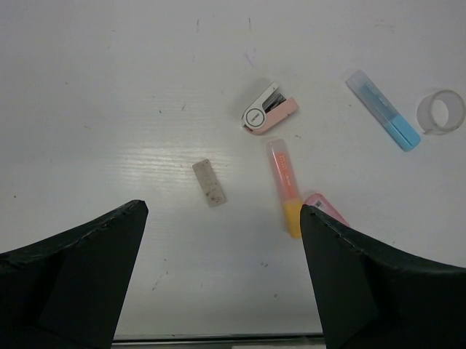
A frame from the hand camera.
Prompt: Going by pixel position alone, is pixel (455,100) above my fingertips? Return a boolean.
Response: true

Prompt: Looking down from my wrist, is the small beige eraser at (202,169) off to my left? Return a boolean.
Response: true

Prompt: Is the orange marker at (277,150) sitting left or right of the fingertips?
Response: right

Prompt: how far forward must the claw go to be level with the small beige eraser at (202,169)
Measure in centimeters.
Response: 13.6 centimeters

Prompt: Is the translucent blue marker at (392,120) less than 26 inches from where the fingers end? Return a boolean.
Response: true

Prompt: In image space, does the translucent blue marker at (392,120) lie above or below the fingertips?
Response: above

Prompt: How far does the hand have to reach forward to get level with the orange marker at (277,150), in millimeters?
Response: 156 millimeters

